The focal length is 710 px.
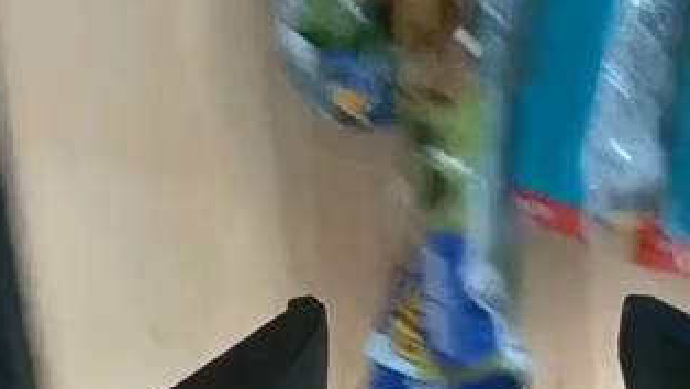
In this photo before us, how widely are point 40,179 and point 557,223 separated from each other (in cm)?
12.6

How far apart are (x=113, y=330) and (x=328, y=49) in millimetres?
94

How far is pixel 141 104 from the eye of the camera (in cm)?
17.7

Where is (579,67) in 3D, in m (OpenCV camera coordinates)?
(0.043, -0.023, 0.127)

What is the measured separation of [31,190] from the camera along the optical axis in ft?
0.615

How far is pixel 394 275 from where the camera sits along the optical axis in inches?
6.48

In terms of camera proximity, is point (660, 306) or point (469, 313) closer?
point (660, 306)

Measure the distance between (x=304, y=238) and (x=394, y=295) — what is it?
0.100ft

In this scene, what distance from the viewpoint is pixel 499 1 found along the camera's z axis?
0.415 ft

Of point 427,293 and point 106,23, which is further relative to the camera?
point 106,23

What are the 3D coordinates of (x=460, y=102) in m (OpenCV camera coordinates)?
(0.021, -0.016, 0.126)

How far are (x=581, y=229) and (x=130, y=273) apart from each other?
0.109 m

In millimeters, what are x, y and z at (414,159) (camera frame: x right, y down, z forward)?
(13, -6, 132)

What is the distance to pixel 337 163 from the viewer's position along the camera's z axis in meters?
0.166

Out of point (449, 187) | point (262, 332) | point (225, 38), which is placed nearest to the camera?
point (262, 332)

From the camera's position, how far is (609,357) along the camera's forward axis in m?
0.154

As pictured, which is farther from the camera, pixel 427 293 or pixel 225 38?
pixel 225 38

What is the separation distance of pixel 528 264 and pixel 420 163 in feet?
0.138

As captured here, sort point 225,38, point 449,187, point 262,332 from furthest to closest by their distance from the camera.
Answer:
point 225,38 > point 449,187 > point 262,332

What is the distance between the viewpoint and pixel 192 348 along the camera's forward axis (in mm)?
180

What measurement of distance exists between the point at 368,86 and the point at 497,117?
26 millimetres

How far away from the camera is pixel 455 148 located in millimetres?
129

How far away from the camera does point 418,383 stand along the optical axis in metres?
0.149
